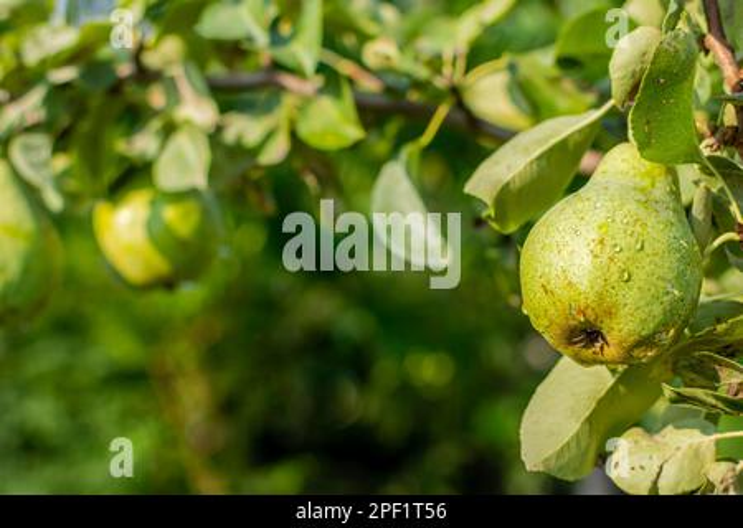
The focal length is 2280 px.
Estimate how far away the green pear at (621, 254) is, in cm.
79.7
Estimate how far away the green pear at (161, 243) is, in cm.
113.2
